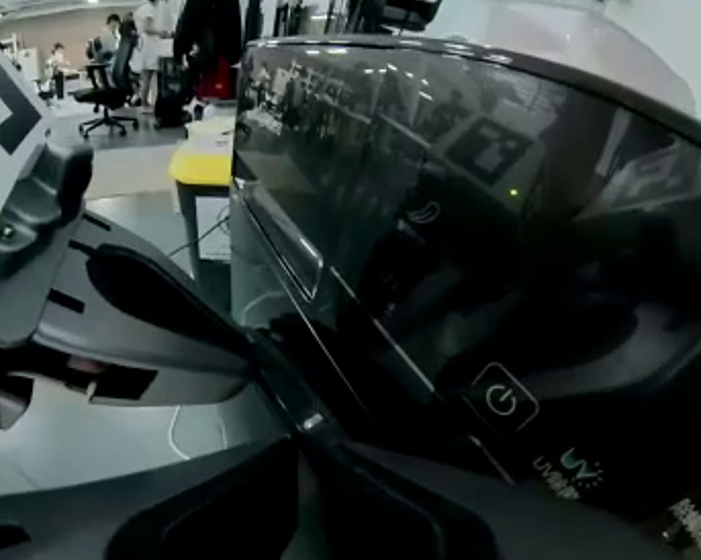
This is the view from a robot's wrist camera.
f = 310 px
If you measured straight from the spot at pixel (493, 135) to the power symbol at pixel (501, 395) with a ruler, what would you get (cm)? ~7.8 centimetres
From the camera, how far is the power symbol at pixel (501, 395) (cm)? ~9.1 centimetres
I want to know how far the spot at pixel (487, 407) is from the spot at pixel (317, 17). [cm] ~238.9 centimetres
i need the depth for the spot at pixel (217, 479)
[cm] ~6.2 centimetres
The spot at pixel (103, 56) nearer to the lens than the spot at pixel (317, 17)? no
